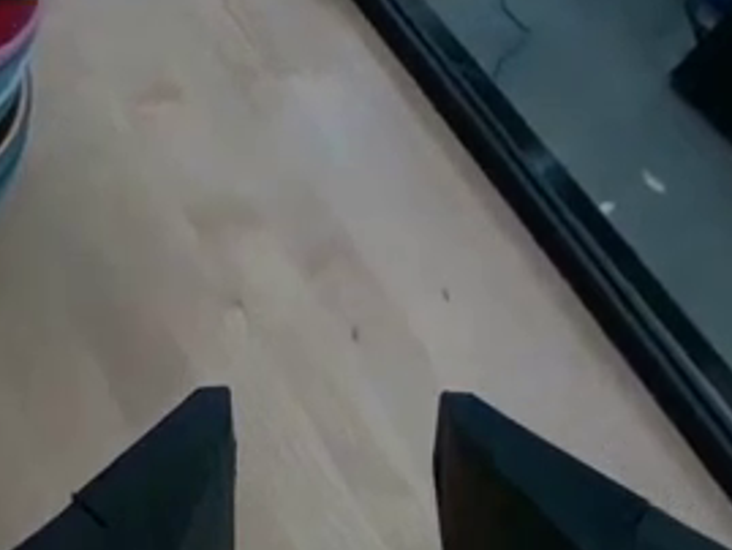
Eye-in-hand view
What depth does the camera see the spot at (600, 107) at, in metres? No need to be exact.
2.08 m
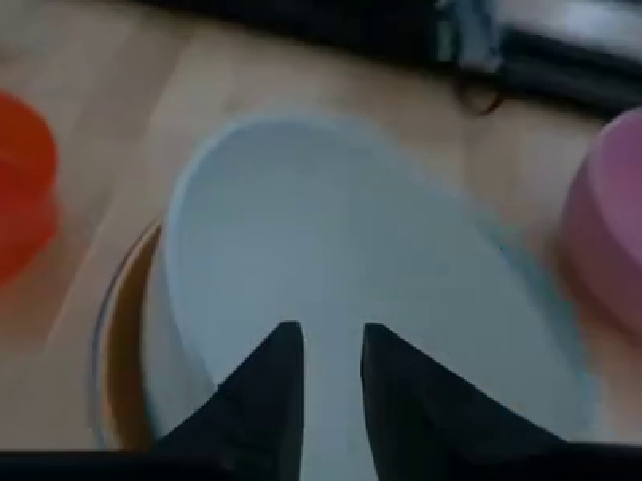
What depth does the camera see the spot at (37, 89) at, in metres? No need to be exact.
0.34 m
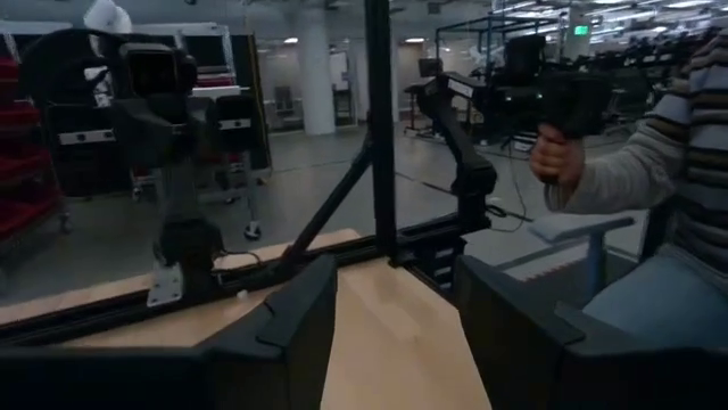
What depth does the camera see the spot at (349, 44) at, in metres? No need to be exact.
5.55 m
